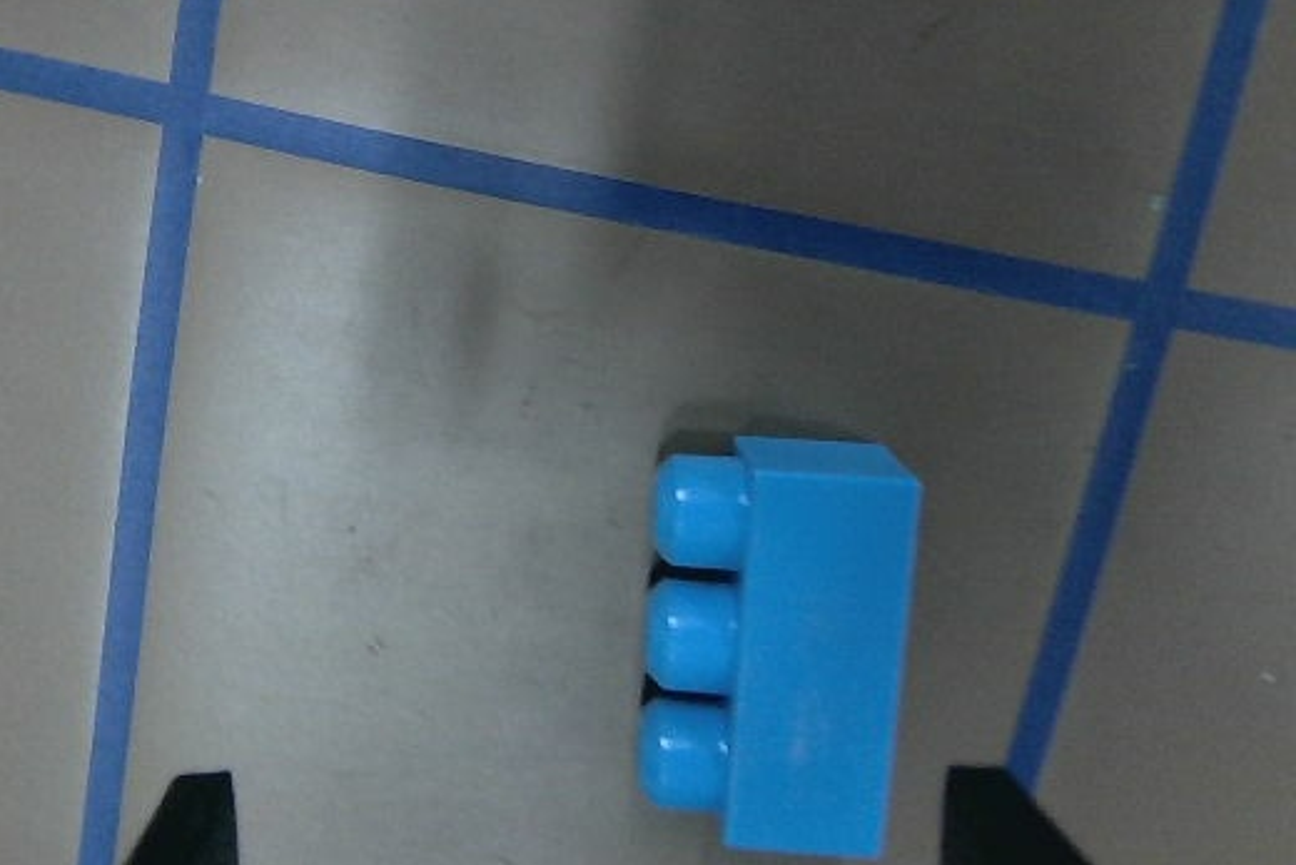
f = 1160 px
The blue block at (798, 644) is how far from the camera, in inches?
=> 9.9 inches
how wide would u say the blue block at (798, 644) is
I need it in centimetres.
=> 5.8 centimetres
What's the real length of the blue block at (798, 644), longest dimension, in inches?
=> 3.7 inches
